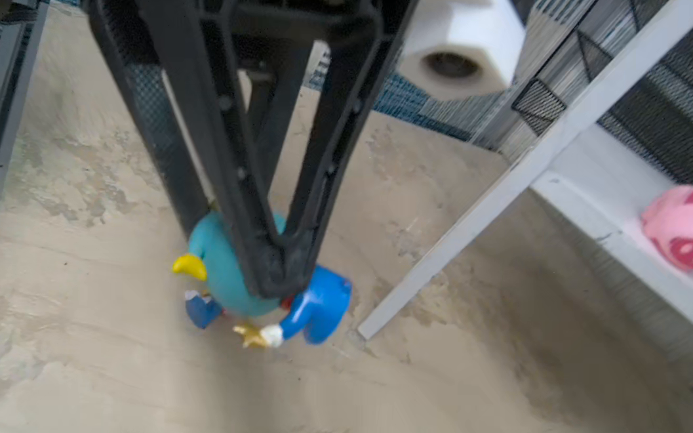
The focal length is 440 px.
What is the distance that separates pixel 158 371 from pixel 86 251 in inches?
3.44

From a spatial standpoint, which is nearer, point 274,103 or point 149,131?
point 149,131

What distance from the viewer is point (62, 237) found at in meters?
0.250

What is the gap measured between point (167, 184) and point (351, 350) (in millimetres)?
230

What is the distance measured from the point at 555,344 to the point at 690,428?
164 millimetres

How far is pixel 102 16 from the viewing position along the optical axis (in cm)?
10.6

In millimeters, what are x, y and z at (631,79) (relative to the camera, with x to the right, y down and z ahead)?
(118, -54, 222)

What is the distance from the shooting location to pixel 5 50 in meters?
0.332

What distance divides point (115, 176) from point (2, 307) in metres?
0.128

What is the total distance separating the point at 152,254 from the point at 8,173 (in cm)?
10.7

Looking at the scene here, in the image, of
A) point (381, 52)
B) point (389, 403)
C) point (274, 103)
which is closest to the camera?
point (381, 52)

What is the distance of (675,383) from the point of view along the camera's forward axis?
0.564 meters

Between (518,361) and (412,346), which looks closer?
(412,346)

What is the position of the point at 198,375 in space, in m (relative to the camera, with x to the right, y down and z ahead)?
(-0.087, 0.087, 0.242)

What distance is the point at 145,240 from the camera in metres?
0.285

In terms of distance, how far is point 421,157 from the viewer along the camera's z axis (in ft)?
2.083

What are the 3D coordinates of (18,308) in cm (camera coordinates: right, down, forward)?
(-17.6, 4.6, 20.8)

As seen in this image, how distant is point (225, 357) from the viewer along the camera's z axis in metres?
0.260

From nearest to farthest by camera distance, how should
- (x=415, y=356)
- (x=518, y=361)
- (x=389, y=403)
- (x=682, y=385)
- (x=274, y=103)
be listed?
(x=274, y=103), (x=389, y=403), (x=415, y=356), (x=518, y=361), (x=682, y=385)

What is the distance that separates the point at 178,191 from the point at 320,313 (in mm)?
53

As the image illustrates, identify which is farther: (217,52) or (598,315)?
(598,315)

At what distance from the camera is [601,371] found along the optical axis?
497mm

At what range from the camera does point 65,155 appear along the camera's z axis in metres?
0.295
